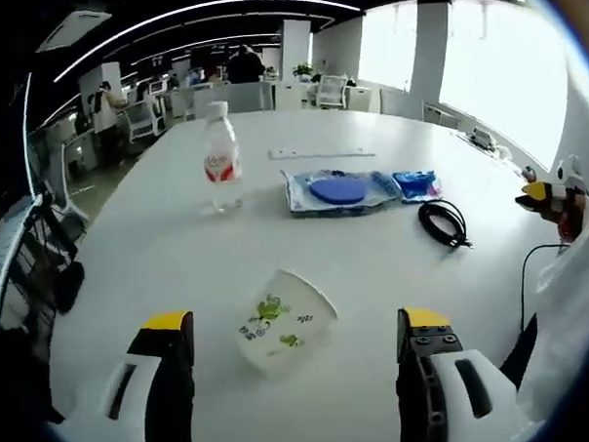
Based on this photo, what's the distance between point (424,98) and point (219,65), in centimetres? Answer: I get 301.1 centimetres.
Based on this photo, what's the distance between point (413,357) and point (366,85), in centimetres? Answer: I get 455.4 centimetres.
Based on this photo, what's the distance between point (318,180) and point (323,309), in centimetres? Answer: I get 27.1 centimetres.
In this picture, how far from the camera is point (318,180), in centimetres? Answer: Roughly 38.4 centimetres.
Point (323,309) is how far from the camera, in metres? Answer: 0.159 metres from the camera.
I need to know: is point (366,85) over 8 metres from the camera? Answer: No
